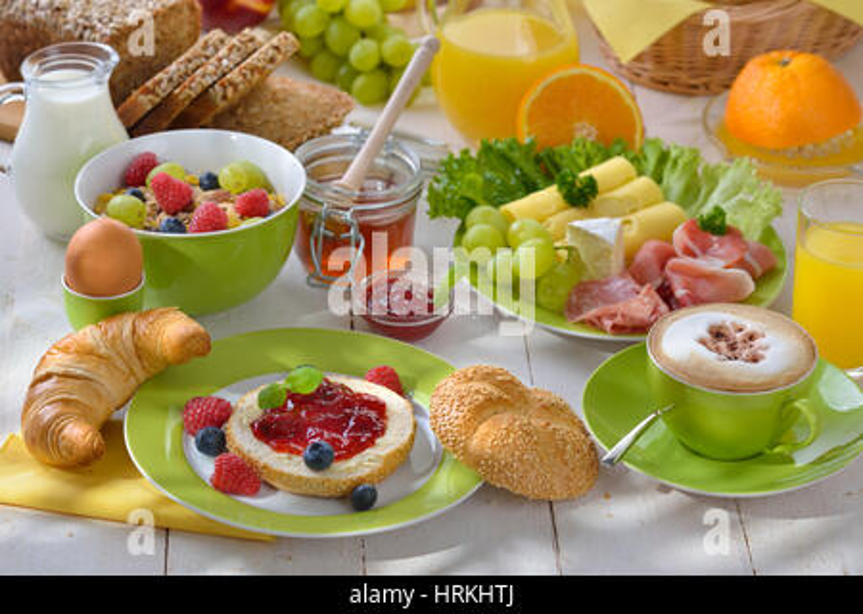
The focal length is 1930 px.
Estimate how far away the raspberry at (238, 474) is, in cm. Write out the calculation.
Opposite edges: (209, 479), (260, 479)
Real size ≈ 2.6 cm
Size in pixels = 260 - 209 = 51 px
Depth = focal length × real size / size in pixels = 1930 × 2.6 / 51 = 98.4 cm
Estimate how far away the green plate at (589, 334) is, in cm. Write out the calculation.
Opposite edges: (456, 285), (781, 239)
Real size ≈ 19.0 cm
Size in pixels = √((781 - 456)² + (285 - 239)²) = 328 px
Depth = focal length × real size / size in pixels = 1930 × 19.0 / 328 = 111.8 cm
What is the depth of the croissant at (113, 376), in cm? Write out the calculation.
Opposite edges: (27, 450), (176, 308)
Real size ≈ 10.9 cm
Size in pixels = √((176 - 27)² + (450 - 308)²) = 206 px
Depth = focal length × real size / size in pixels = 1930 × 10.9 / 206 = 102.1 cm
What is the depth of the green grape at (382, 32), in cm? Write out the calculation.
Opposite edges: (362, 29), (398, 32)
Real size ≈ 2.6 cm
Size in pixels = √((398 - 362)² + (32 - 29)²) = 36 px
Depth = focal length × real size / size in pixels = 1930 × 2.6 / 36 = 139.4 cm
